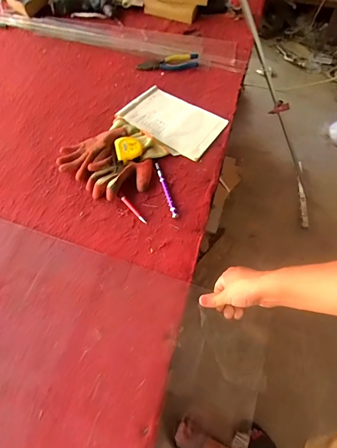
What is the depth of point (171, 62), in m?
0.998
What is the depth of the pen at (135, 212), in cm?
73.5
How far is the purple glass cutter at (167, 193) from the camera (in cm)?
76.4
